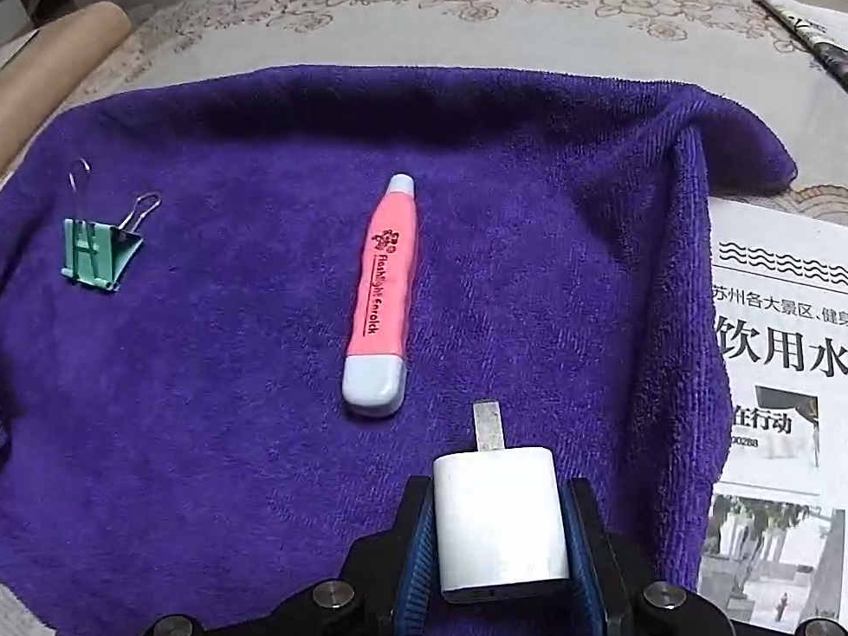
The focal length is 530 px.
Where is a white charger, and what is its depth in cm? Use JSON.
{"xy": [499, 527], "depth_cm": 10.1}
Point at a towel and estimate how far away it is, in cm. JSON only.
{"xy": [186, 461], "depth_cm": 14.0}
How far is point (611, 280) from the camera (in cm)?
16.2
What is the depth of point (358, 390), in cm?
13.6
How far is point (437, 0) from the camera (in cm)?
28.4
